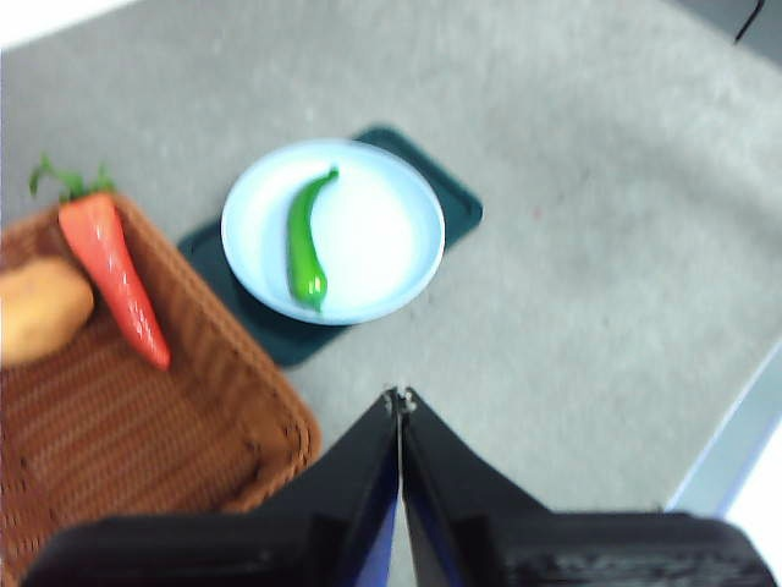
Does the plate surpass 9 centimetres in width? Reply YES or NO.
YES

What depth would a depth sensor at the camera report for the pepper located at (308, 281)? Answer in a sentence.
The pepper located at (308, 281) has a depth from the camera of 46.7 centimetres.

